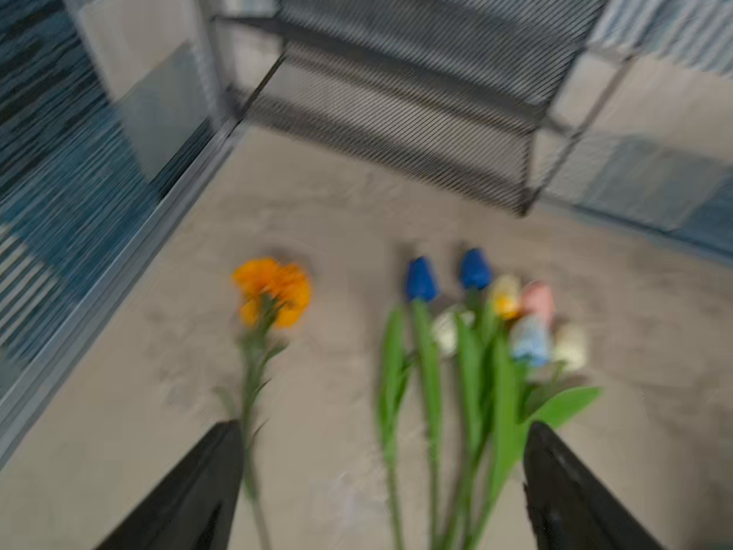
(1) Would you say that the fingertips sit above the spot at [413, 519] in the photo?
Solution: yes
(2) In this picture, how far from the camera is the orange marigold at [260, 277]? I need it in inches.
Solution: 14.3 inches
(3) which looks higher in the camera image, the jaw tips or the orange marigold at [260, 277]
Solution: the orange marigold at [260, 277]
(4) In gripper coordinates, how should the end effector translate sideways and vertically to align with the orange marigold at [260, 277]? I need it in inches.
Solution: 4.2 inches to the left and 4.7 inches down
